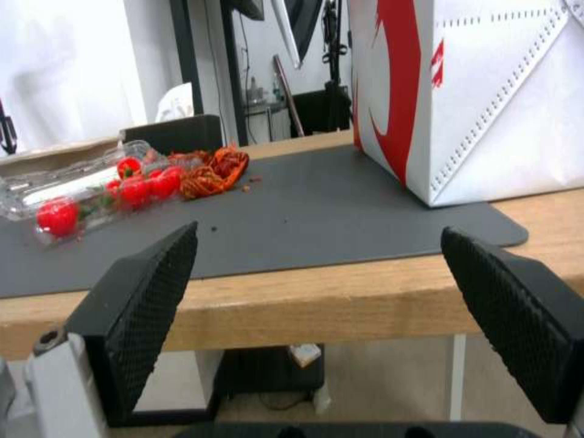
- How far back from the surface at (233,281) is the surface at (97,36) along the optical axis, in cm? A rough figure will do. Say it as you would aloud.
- Sixty-two centimetres.
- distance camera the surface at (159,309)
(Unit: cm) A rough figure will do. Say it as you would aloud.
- Nine centimetres.
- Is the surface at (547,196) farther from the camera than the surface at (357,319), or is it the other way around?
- The surface at (547,196).
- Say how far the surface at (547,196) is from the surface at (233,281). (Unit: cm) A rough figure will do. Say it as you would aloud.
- Twenty-three centimetres.
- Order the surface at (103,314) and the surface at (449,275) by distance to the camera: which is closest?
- The surface at (103,314).
